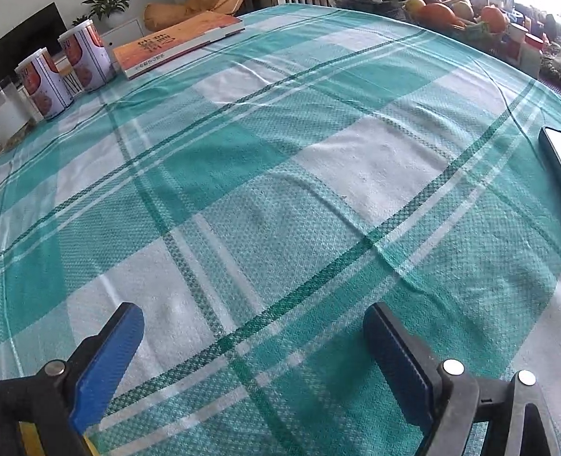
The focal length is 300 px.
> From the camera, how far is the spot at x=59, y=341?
12 centimetres
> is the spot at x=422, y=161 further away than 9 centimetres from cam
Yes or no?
Yes
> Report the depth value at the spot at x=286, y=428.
9 centimetres
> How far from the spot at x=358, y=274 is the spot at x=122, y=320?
10 centimetres
